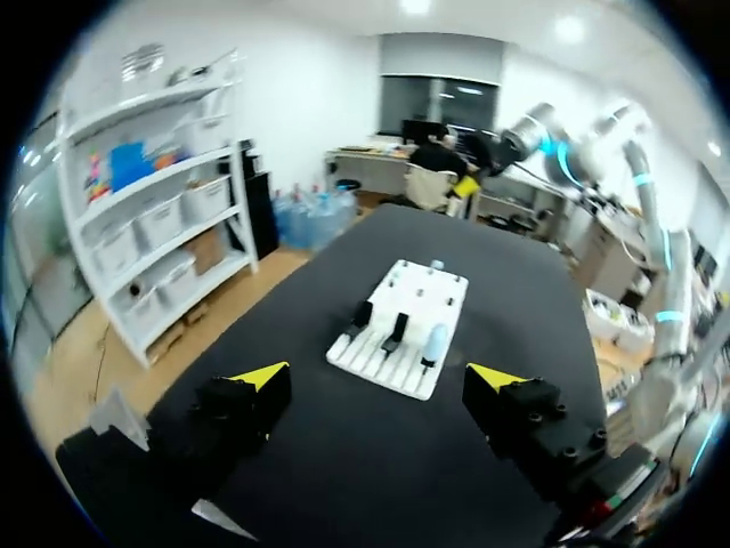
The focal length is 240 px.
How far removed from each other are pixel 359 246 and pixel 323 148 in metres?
2.405

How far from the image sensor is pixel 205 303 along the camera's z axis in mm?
1355

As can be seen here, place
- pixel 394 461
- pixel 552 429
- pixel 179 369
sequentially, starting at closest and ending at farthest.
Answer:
pixel 552 429
pixel 394 461
pixel 179 369

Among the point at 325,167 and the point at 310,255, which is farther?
the point at 325,167

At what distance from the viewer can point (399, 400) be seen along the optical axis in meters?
0.285

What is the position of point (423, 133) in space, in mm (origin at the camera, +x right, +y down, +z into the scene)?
(522, -1606, 2263)

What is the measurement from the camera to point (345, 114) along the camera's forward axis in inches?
98.18

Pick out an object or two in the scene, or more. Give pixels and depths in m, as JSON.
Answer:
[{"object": "case", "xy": [434, 340], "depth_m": 0.306}]

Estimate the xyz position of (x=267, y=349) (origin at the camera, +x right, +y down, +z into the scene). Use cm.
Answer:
(-17.0, 11.1, 33.7)

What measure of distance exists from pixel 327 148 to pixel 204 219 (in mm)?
1858

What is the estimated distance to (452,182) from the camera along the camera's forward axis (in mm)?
1735

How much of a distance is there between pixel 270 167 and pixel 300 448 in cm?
230.3

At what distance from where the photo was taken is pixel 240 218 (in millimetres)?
1475

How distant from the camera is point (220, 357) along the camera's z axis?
31.2 cm

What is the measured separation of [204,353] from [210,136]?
1.376 meters

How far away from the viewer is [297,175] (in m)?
2.271

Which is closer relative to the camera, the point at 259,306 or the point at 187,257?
the point at 259,306

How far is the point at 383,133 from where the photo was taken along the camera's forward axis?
2.886 metres
